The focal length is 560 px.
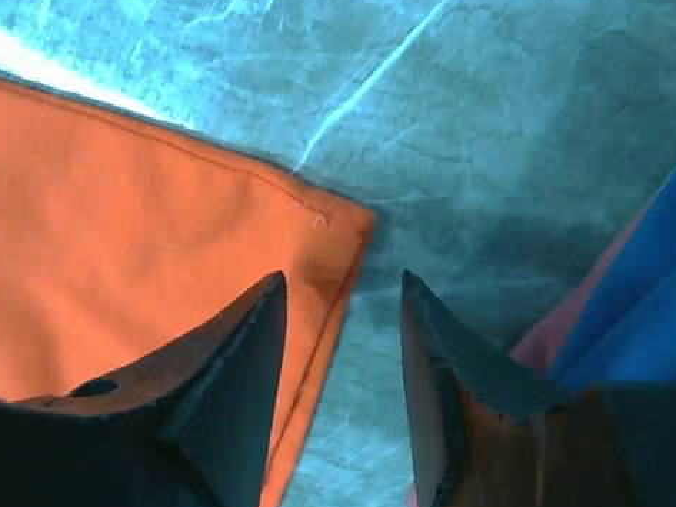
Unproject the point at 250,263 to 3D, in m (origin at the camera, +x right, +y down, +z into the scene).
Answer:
(-0.025, 0.003, 0.167)

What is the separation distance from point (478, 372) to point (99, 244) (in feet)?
0.415

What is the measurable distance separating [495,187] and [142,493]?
4.59 inches

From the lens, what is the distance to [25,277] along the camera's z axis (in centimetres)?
17.7

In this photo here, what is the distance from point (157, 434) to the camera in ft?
0.205

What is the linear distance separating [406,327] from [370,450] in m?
0.081

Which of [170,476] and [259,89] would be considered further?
[259,89]

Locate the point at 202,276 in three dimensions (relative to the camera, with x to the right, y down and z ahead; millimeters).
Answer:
(-40, 7, 171)

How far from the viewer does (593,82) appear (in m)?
0.135

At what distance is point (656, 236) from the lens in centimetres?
10.8

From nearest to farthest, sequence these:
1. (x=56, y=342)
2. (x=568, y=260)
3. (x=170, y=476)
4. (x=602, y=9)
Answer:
(x=170, y=476)
(x=602, y=9)
(x=568, y=260)
(x=56, y=342)

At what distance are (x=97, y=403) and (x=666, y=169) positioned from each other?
0.142m

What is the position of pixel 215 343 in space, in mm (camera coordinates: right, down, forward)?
(-21, 15, 98)

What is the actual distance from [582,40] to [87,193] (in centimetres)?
13.9

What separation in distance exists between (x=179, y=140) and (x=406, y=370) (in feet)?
0.278

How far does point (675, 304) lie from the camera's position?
10.2 centimetres

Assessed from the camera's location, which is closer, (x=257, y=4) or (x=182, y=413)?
(x=182, y=413)

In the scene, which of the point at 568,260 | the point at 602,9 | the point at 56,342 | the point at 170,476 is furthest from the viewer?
the point at 56,342

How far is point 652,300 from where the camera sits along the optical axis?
105 millimetres

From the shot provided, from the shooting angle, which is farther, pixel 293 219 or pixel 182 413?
pixel 293 219

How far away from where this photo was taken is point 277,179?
0.154 m

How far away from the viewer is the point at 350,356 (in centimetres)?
17.9

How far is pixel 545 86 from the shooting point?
0.448ft
